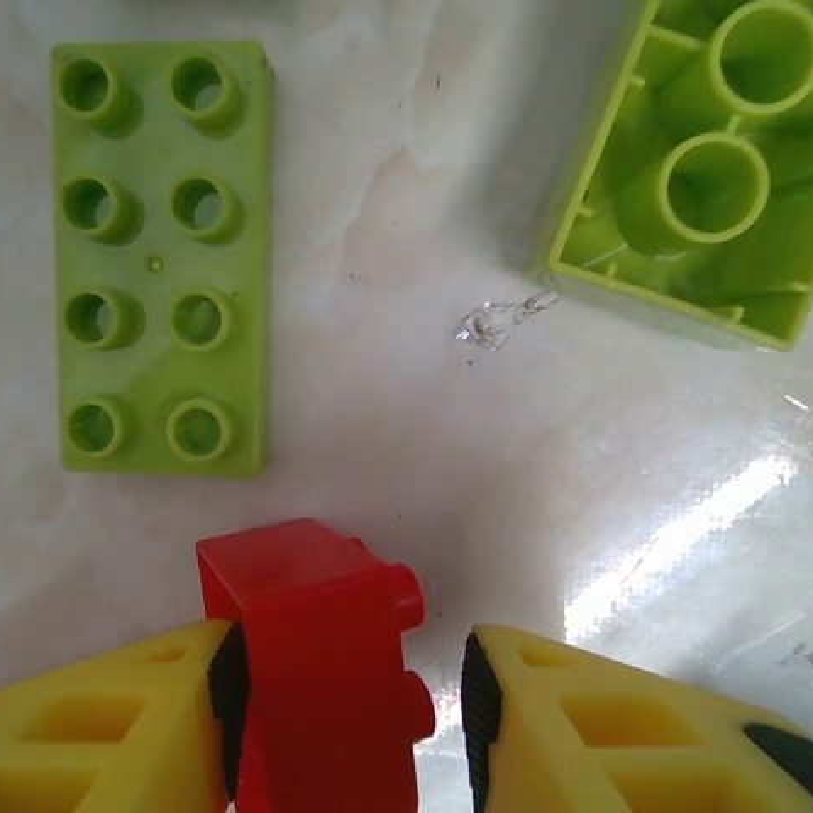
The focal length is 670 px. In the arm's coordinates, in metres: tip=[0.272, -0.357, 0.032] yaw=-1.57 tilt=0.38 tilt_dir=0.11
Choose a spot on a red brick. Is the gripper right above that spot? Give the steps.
Red brick: at (319, 661)
Where the gripper would land: (355, 655)
Error right in the picture ~ -0.004 m
Error up in the picture ~ 0.006 m
Picture right, in the arm's axes = (cos(yaw), sin(yaw)) = (cos(-1.57), sin(-1.57)) = (0.001, -1.000)
Picture up, in the arm's axes = (-sin(yaw), cos(yaw)) = (1.000, 0.001)
Move = error right * picture right + error up * picture up = -0.004 * (0.001, -1.000) + 0.006 * (1.000, 0.001) = (0.006, 0.004) m
Target = tip + move = (0.272, -0.357) + (0.006, 0.004) = (0.278, -0.353) m
Distance to move = sqrt(0.006**2 + 0.004**2) = 0.007 m
Lined up (within 0.02 m)? 0.007 < 0.02, so yes
